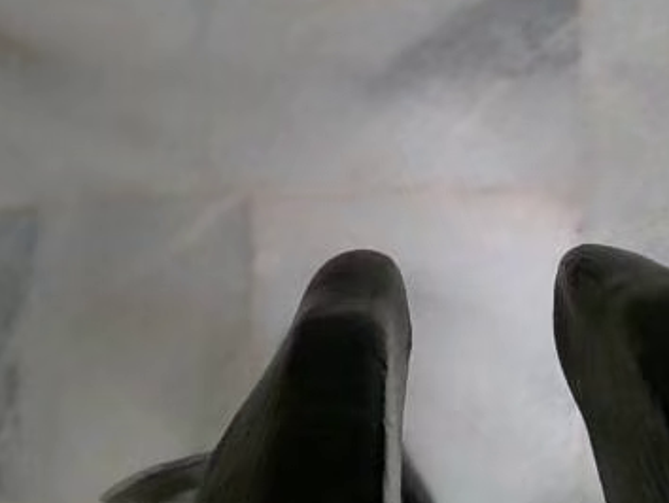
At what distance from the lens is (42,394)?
2.225ft

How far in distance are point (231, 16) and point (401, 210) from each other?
228mm

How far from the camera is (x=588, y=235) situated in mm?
628

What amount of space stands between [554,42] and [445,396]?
0.316 m

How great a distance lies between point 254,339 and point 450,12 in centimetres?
32.8

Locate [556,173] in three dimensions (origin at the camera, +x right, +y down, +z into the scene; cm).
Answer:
(18.9, -6.7, 63.2)

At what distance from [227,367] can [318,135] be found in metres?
0.212

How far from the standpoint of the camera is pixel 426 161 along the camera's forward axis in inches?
25.40

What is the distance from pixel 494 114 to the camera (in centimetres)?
64.0

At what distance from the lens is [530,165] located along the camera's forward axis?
0.635 m

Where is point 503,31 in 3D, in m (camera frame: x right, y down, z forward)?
(0.146, -0.191, 0.642)

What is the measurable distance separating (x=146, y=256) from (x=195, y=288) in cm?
5.1

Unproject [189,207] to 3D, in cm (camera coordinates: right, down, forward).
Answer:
(-12.3, -3.9, 66.7)

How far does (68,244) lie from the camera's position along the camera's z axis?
26.74 inches

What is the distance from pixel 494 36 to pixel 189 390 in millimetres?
399

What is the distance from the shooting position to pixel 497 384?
2.075 feet

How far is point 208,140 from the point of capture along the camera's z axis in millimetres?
667

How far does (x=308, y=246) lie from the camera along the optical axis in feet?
2.145
